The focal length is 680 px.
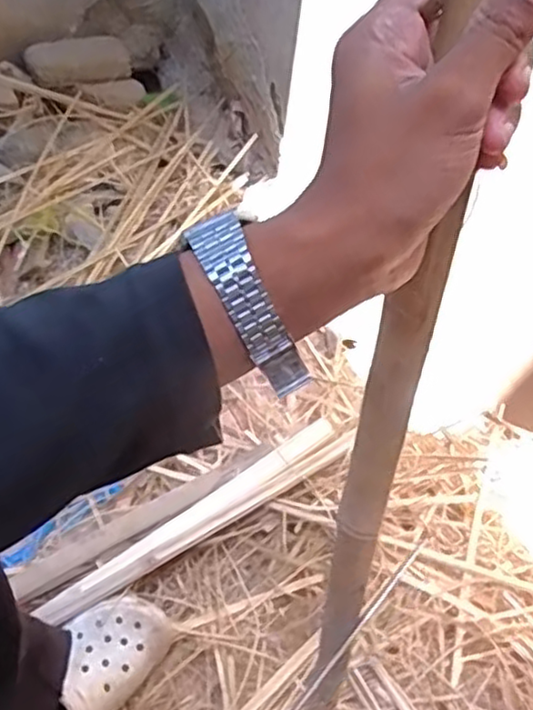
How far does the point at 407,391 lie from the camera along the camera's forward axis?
359 millimetres

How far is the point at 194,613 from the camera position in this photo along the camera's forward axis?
796 mm

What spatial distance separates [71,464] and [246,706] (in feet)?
1.87

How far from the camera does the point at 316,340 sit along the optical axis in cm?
113.1

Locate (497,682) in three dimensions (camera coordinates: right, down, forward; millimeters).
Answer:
(257, 362, 763)

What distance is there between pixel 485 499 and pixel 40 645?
1.840ft

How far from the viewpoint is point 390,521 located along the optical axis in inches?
33.65

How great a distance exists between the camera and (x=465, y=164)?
236 mm

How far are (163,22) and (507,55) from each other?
1.47 metres

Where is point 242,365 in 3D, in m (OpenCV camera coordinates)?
(-0.009, 0.004, 0.268)

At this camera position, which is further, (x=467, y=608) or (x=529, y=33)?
(x=467, y=608)

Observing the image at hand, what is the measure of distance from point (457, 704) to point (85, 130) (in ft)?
3.80

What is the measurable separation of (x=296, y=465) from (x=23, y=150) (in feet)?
2.87

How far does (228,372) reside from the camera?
269 mm

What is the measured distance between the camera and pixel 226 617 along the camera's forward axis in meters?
0.80

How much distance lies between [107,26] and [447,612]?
4.462 feet

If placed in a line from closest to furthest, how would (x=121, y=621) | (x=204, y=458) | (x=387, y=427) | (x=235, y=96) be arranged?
1. (x=387, y=427)
2. (x=121, y=621)
3. (x=204, y=458)
4. (x=235, y=96)

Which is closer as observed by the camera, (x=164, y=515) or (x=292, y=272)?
(x=292, y=272)

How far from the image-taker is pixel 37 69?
1.36m

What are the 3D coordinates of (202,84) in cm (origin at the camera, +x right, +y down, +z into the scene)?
(-14.3, -60.9, 151.0)

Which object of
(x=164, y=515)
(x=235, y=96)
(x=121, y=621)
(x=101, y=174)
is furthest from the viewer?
(x=235, y=96)

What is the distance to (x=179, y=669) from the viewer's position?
770 millimetres

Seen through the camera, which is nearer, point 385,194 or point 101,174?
point 385,194
